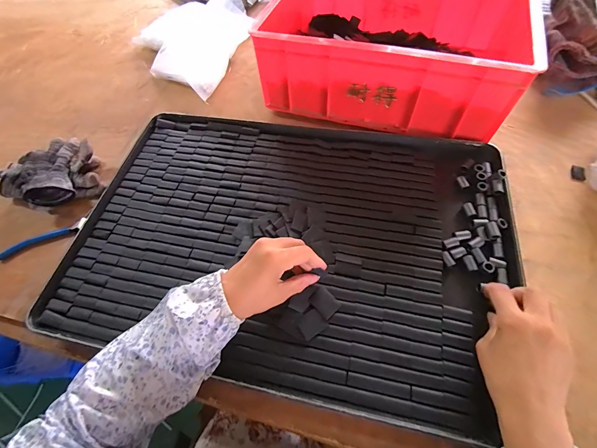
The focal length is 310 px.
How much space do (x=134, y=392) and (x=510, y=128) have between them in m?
0.653

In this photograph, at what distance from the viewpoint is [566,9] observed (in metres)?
0.514

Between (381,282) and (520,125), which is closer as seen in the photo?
(381,282)

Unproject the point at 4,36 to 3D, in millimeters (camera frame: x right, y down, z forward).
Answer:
(-791, -505, 777)

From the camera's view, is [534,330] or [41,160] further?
[41,160]

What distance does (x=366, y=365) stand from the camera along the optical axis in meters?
0.350

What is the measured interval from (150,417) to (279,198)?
0.300 meters

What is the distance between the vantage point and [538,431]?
26.8cm

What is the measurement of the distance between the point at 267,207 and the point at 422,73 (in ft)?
0.948

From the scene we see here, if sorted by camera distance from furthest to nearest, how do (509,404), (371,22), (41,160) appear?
(371,22), (41,160), (509,404)

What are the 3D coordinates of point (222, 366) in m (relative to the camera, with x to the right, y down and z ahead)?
(-0.085, 0.157, 0.347)

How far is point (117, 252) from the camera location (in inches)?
17.06

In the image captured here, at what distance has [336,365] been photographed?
353mm

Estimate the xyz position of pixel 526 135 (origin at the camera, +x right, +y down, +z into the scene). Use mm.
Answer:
(381, -149, 519)

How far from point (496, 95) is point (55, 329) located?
65.5 centimetres

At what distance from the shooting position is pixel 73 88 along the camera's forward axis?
0.661 meters

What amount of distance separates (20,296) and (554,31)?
3.161ft

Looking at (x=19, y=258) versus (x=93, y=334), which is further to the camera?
(x=19, y=258)

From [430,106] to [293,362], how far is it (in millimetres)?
412

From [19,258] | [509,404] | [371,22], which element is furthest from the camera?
[371,22]

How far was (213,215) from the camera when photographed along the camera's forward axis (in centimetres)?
45.4

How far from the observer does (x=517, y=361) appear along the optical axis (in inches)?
11.40

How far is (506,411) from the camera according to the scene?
0.943 ft
